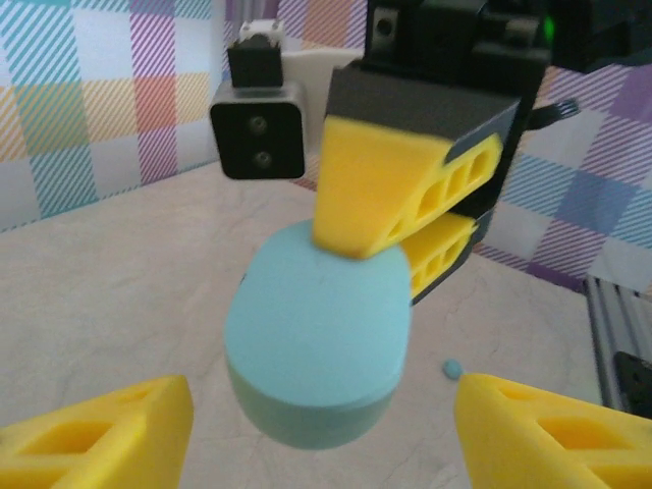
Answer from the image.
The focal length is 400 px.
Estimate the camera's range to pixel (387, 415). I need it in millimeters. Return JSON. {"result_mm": 367}
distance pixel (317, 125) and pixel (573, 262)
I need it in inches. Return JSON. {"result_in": 26.3}
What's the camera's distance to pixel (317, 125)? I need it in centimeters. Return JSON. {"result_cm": 19.1}
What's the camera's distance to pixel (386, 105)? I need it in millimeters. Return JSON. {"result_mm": 111}
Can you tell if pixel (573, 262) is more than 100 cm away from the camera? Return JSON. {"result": false}
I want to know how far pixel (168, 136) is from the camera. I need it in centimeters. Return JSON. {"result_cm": 72.1}
